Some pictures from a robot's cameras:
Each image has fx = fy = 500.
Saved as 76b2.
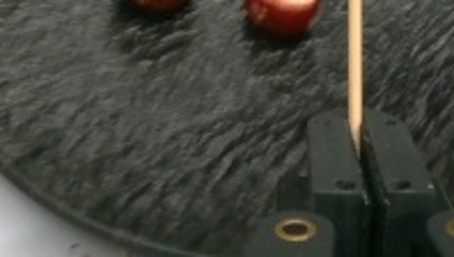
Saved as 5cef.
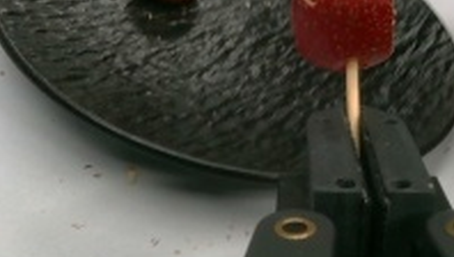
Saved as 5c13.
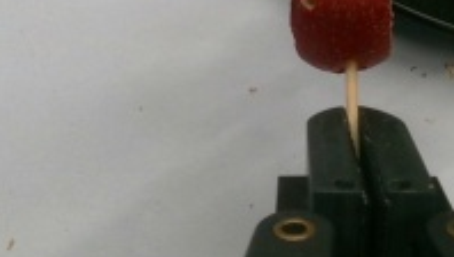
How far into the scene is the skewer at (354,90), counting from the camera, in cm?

10.2 cm

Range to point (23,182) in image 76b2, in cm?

13.6 cm

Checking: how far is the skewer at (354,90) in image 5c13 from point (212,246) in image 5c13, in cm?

6.4 cm

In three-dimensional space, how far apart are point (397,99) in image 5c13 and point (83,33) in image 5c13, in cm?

11.6 cm

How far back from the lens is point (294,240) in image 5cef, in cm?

6.9 cm

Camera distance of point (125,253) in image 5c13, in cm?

14.2 cm

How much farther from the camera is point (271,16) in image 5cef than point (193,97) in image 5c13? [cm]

7.4 cm

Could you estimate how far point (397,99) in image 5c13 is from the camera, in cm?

16.3 cm

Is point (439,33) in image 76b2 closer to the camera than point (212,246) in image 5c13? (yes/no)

no

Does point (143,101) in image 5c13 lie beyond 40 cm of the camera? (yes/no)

no

